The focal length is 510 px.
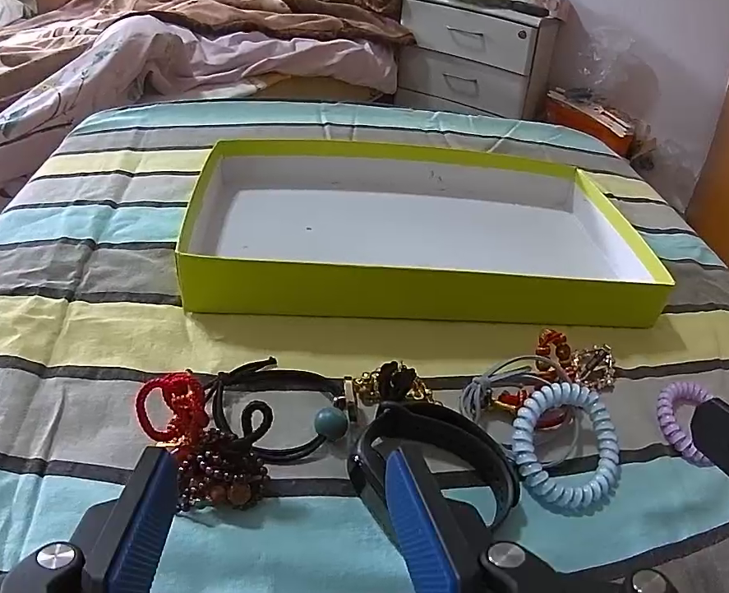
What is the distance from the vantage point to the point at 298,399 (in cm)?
20.9

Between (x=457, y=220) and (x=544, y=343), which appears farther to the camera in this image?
(x=457, y=220)

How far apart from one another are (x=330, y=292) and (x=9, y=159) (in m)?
0.580

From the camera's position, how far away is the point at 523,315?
0.852 feet

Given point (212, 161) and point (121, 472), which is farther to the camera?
point (212, 161)

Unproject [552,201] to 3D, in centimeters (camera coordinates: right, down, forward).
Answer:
(15.2, -7.6, 38.1)

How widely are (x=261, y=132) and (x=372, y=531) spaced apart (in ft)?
1.185

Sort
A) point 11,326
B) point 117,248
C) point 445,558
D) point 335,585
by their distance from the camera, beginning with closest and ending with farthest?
point 445,558 → point 335,585 → point 11,326 → point 117,248

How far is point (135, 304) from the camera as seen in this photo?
0.237m

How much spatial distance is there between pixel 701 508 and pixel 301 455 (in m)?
0.187

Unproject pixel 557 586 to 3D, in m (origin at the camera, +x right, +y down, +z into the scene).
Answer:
(0.034, 0.046, 0.069)

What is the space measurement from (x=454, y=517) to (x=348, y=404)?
111 mm

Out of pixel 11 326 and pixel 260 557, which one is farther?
pixel 11 326

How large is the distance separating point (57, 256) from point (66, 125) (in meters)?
0.492

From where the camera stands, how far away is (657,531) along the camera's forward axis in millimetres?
171

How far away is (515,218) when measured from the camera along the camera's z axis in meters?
0.355

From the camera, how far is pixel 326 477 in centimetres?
18.1

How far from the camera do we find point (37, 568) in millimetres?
60

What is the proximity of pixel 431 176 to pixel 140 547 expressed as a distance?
33.2 centimetres

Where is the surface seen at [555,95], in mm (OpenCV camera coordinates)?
(629, -637, 1448)

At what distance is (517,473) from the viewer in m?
0.189

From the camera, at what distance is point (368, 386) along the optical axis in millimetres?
213

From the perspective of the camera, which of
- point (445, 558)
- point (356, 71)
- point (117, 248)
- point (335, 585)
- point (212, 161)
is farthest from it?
point (356, 71)
